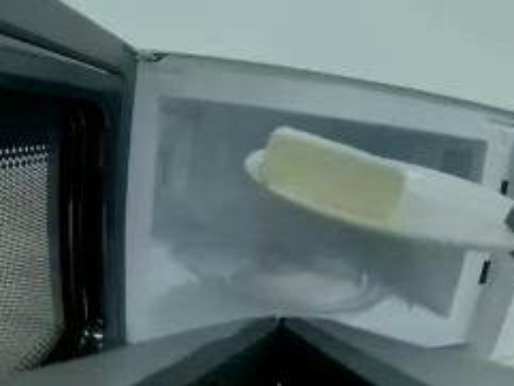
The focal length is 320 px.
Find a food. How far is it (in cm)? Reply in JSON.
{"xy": [338, 180], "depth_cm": 11.4}
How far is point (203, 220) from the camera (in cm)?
49.4
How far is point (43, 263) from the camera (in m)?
0.147
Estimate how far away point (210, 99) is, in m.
0.225
